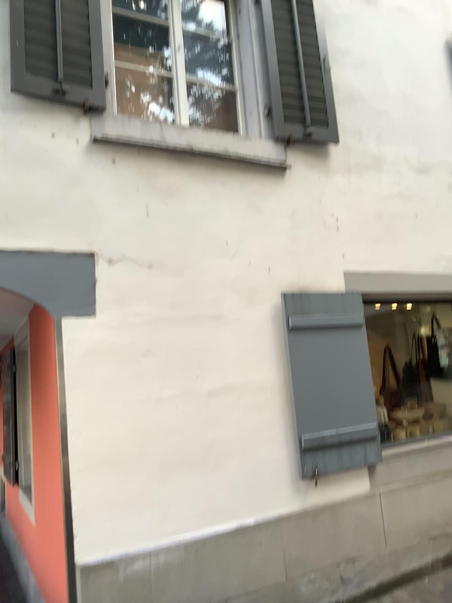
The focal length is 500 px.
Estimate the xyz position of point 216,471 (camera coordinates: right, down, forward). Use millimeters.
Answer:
(-62, 1027, 3014)

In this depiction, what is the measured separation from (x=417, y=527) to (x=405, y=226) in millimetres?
2306

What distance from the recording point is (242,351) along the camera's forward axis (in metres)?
3.25

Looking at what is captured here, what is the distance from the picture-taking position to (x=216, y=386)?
313 cm

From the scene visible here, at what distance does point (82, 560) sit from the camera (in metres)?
2.56

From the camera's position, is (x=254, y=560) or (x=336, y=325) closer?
(x=254, y=560)

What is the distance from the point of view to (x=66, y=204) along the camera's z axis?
290cm

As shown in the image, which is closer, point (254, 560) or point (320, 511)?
point (254, 560)

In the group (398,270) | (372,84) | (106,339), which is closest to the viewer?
(106,339)

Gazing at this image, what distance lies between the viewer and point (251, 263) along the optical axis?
3.39m

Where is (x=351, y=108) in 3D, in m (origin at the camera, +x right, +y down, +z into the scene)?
(1.02, -1.57, 4.12)

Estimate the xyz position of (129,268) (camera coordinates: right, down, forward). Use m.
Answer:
(-0.58, -0.19, 3.02)

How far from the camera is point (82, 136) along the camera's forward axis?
9.83 ft

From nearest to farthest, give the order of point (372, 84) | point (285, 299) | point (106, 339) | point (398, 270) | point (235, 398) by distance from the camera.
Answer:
1. point (106, 339)
2. point (235, 398)
3. point (285, 299)
4. point (398, 270)
5. point (372, 84)

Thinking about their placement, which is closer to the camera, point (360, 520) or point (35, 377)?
point (35, 377)

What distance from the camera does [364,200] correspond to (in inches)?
157

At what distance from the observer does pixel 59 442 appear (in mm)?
2785

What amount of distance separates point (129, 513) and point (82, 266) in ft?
4.57

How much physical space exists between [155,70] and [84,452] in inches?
105

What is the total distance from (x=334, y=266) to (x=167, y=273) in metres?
1.30

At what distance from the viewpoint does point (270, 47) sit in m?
3.72

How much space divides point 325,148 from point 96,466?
2787 millimetres

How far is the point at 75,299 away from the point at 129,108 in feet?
5.04
